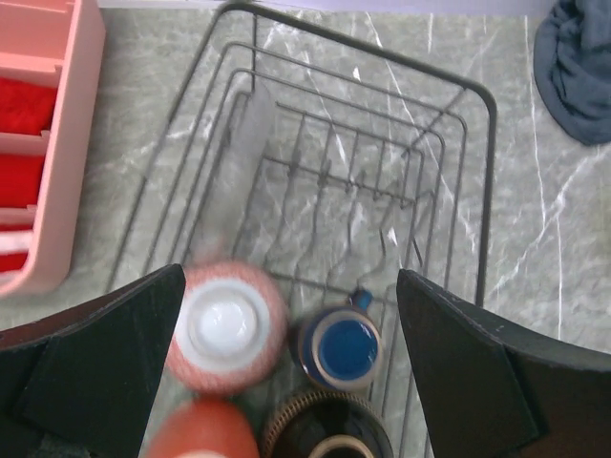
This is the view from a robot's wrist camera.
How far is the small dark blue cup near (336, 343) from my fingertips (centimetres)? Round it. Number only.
13
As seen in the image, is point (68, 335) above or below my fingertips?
below
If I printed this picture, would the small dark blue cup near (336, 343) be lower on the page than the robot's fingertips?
yes
